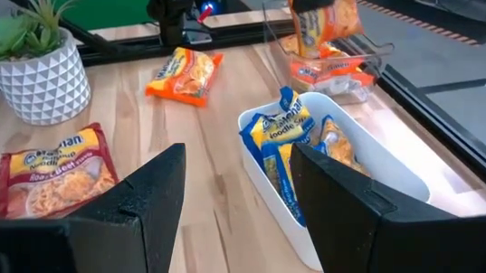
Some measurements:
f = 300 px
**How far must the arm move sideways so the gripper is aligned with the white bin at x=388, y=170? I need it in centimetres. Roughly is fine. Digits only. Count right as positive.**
+18

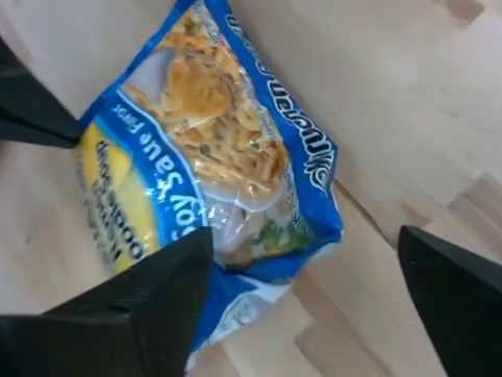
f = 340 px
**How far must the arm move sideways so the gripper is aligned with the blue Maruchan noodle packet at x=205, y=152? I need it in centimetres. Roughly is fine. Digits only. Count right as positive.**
-4

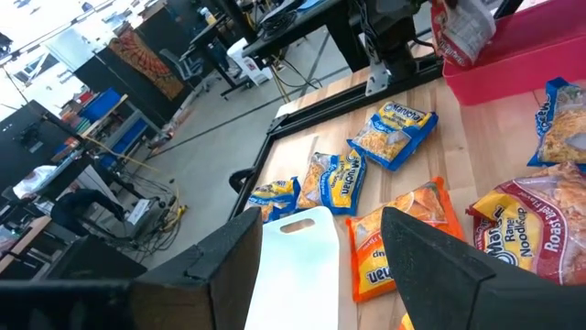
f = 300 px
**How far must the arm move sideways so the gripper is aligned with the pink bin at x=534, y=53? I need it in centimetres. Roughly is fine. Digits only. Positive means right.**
+30

